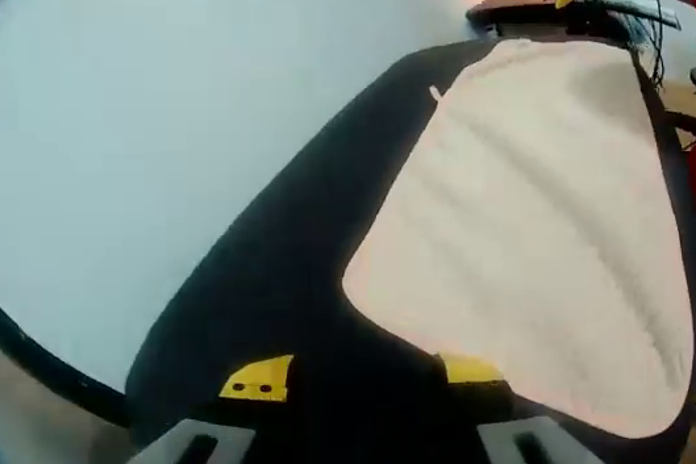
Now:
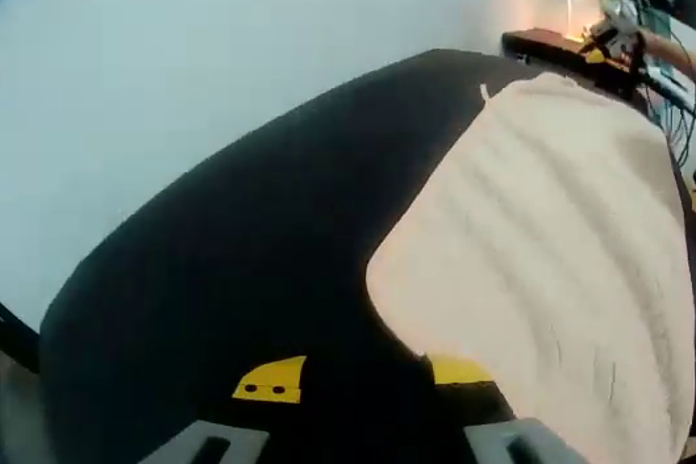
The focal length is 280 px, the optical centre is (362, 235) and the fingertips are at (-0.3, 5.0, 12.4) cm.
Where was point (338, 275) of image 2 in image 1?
[318, 288]
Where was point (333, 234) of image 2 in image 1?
[312, 257]
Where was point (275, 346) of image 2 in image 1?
[265, 349]
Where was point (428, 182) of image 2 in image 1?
[386, 197]
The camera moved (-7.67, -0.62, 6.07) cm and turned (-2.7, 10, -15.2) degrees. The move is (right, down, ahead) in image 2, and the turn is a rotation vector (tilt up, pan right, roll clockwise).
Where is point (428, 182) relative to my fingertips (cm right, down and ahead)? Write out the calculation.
Same point in image 1: (386, 197)
Lens distortion: small
Corrected for the turn = (386, 197) rotated by (2.7, -10, 15.2) degrees = (349, 185)
Shift in x = 349 - 428 = -79 px
Pixels from centre = 349 - 362 = -13 px
Depth = (focal length * move right - pixels from centre * move ahead) / shift = (280 * (-7.67) - (-13) * 6.07) / (-79) = (-2147.6 - (-78.91)) / (-79) = -2068.69 / (-79) = 26.2 cm
Right of the camera ~ 6.4 cm
Down from the camera ~ -5.1 cm
From the fingertips = (right, down, depth) - fingertips = (6.4, -5.1, 26.2) - (-0.3, 5.0, 12.4) = (6.7, -10.1, 13.8) cm
If I closed now, would that point be between the fingertips? no
